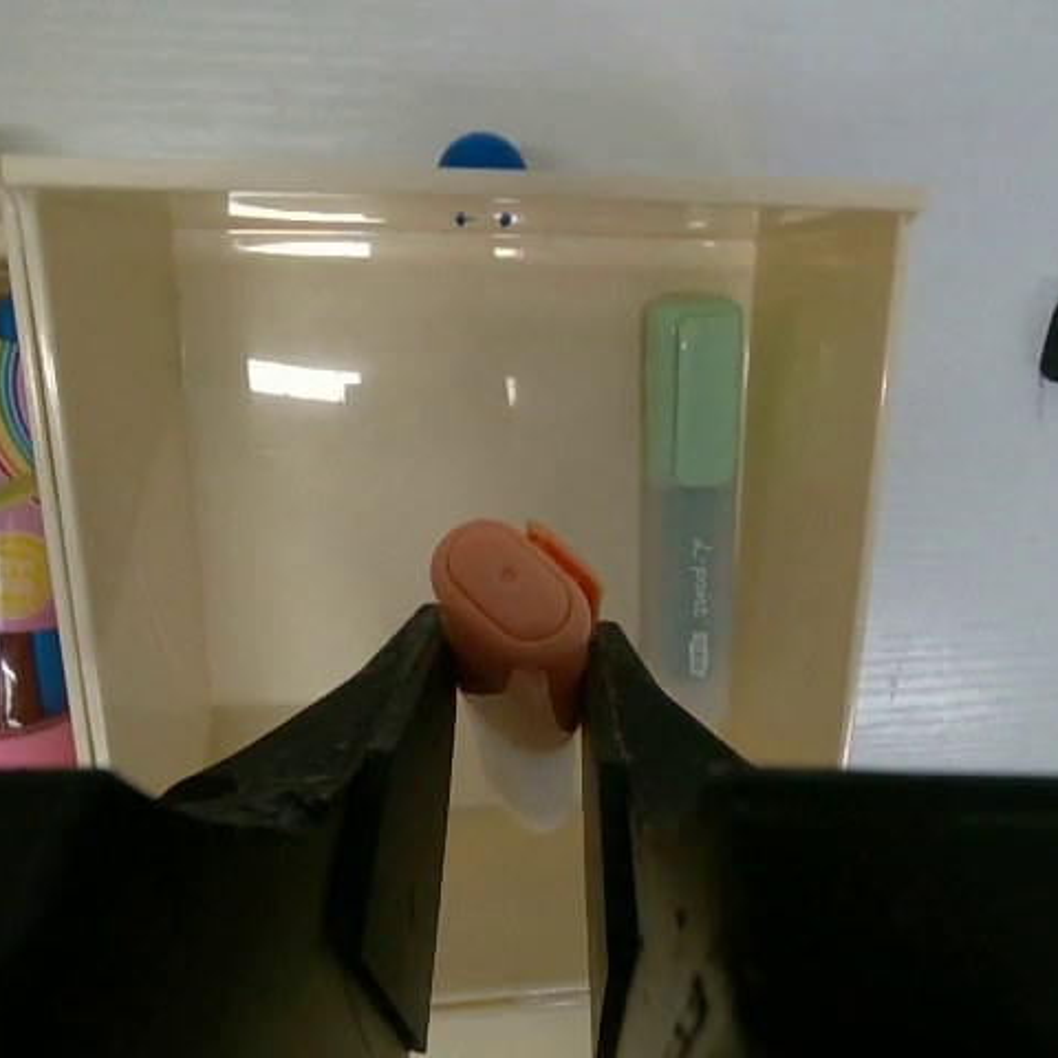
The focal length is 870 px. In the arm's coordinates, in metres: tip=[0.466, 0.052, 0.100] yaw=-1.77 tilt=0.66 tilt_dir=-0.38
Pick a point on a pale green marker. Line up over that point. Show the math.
Pale green marker: at (691, 497)
Going straight down, the gripper lands at: (520, 633)
Gap right in the picture ~ 0.050 m
Gap up in the picture ~ 0.010 m
Picture right, in the arm's axes = (cos(yaw), sin(yaw)) = (cos(-1.77), sin(-1.77)) = (-0.198, -0.980)
Picture up, in the arm's axes = (-sin(yaw), cos(yaw)) = (0.980, -0.198)
Move = gap right * picture right + gap up * picture up = 0.050 * (-0.198, -0.980) + 0.010 * (0.980, -0.198) = (0.000, -0.051) m
Goal = tip + move = (0.466, 0.052) + (0.000, -0.051) = (0.466, 0.001) m
Length of the move = sqrt(0.000**2 + (-0.051)**2) = 0.051 m
Lined up already (within 0.02 m)? 0.051 >= 0.02, so no
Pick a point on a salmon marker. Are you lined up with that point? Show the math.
Salmon marker: at (510, 620)
Going straight down, the gripper lands at: (520, 633)
Gap right in the picture ~ -0.004 m
Gap up in the picture ~ 0.008 m
Picture right, in the arm's axes = (cos(yaw), sin(yaw)) = (cos(-1.77), sin(-1.77)) = (-0.198, -0.980)
Picture up, in the arm's axes = (-sin(yaw), cos(yaw)) = (0.980, -0.198)
Move = gap right * picture right + gap up * picture up = -0.004 * (-0.198, -0.980) + 0.008 * (0.980, -0.198) = (0.009, 0.002) m
Goal = tip + move = (0.466, 0.052) + (0.009, 0.002) = (0.475, 0.054) m
Length of the move = sqrt(0.009**2 + 0.002**2) = 0.009 m
Lined up (within 0.02 m)? 0.009 < 0.02, so yes
